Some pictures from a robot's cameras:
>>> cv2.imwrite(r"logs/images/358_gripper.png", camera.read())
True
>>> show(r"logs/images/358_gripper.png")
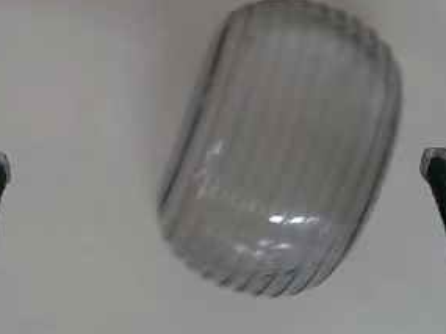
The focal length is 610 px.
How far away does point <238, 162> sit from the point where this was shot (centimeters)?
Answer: 12.7 cm
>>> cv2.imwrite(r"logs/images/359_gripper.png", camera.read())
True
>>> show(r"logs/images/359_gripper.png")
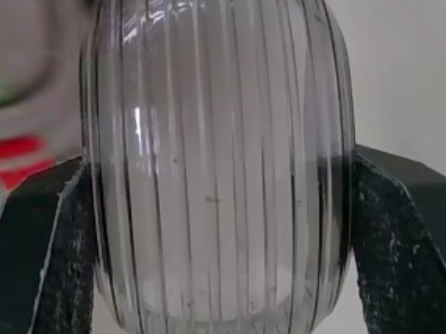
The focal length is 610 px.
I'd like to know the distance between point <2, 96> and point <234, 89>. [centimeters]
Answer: 7.3 cm
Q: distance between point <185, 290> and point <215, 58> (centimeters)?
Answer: 3.4 cm
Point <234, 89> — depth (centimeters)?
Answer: 8.8 cm
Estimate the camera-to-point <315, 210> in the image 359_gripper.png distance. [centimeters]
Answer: 9.2 cm
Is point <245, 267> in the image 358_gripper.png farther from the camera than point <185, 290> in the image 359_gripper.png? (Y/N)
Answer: Y
